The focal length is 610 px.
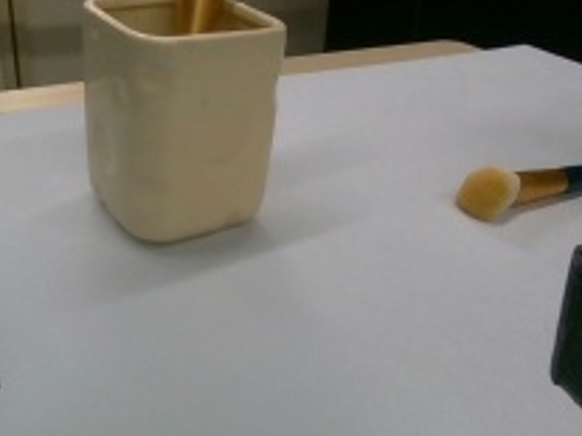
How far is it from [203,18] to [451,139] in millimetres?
244

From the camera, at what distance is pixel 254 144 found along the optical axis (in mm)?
308

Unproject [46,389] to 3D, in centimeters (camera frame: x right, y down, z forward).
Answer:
(-9.3, 6.5, 22.0)

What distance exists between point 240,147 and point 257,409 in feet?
0.426

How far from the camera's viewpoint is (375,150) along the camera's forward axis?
449 mm

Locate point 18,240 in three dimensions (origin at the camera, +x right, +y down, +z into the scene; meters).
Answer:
(-0.140, 0.011, 0.297)

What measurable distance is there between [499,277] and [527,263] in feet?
0.087

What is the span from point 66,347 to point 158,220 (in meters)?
0.081

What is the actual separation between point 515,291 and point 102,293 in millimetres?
206

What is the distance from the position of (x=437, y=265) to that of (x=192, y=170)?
0.139 m

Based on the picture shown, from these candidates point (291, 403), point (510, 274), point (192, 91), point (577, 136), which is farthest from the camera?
point (577, 136)

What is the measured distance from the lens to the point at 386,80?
58.8 centimetres

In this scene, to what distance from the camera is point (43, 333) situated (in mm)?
246

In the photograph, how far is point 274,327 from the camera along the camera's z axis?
0.272 meters

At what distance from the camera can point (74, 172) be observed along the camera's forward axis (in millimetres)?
365

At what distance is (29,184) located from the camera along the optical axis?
0.347 metres

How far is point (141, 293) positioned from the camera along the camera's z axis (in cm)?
27.7

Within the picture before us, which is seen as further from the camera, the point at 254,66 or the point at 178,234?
the point at 178,234

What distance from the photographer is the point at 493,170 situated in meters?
0.382

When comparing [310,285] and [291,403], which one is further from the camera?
[310,285]

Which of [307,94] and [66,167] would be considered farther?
[307,94]

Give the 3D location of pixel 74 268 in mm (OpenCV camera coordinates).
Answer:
(-105, 25, 285)

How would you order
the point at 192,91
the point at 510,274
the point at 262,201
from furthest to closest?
the point at 262,201 → the point at 510,274 → the point at 192,91
